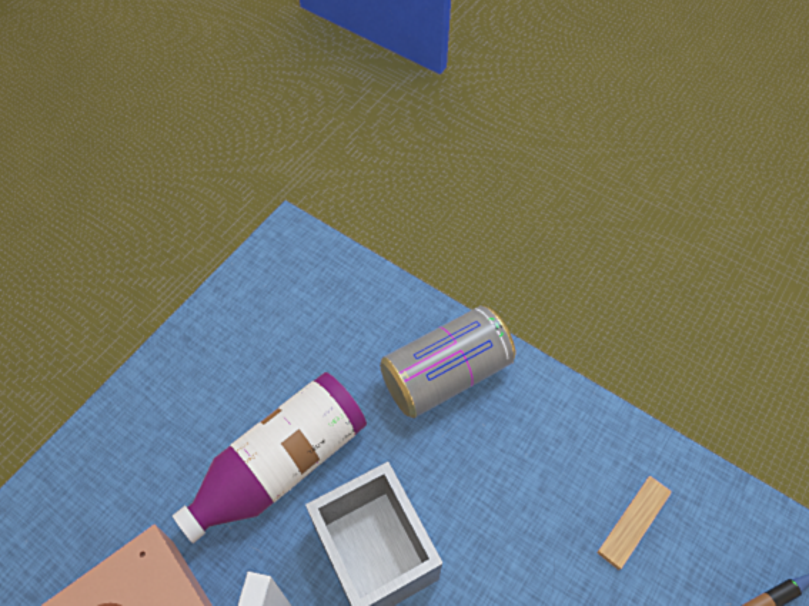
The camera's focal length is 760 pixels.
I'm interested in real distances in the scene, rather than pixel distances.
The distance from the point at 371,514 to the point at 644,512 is 25.0 cm.
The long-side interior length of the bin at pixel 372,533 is 8.0 cm.
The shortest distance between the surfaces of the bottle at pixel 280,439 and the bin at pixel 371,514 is 3.2 cm.
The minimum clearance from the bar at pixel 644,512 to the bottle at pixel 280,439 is 23.7 cm.
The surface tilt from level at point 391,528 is 1°.
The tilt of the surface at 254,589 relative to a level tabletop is 0°.
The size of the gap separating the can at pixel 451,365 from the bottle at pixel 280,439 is 4.0 cm.
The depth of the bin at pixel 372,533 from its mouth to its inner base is 6.2 cm.
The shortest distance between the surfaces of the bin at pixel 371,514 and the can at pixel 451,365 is 6.1 cm.
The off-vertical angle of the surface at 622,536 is 90°.
